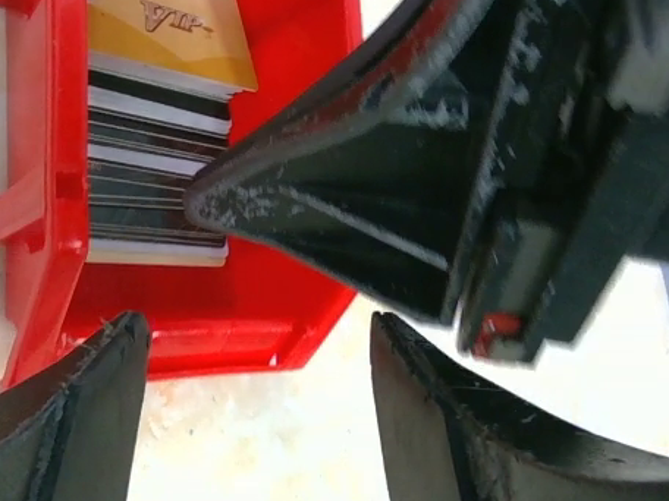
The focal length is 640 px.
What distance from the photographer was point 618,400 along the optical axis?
0.522 meters

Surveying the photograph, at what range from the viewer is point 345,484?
0.310 meters

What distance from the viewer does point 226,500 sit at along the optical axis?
262 millimetres

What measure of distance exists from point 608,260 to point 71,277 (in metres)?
0.126

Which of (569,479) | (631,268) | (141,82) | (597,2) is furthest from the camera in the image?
(631,268)

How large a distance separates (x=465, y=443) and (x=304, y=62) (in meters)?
0.196

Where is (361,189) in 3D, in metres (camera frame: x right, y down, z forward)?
(0.006, -0.015, 0.154)

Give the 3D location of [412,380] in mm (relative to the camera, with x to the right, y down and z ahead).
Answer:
(13, 22, 111)

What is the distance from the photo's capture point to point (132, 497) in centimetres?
23.4

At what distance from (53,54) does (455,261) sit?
0.115m

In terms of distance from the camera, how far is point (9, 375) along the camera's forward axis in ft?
0.586

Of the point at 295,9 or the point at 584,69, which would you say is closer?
the point at 584,69

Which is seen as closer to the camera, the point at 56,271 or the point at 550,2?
the point at 550,2

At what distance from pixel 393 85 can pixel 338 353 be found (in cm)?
21.5

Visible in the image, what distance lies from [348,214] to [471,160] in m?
0.035

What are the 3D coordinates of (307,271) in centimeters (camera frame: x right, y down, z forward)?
(-1.1, 0.8, 24.6)

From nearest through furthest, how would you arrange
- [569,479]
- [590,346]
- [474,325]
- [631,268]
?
[569,479] → [474,325] → [590,346] → [631,268]

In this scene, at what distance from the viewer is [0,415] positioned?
8.1 cm

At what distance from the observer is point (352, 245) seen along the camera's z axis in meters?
0.169

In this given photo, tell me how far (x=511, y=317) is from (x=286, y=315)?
0.396 feet

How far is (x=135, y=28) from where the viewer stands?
0.229m

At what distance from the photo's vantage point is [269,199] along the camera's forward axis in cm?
16.6
